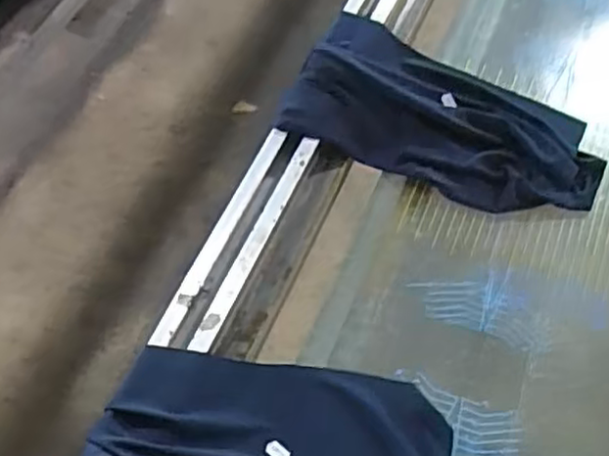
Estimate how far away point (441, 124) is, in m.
0.759
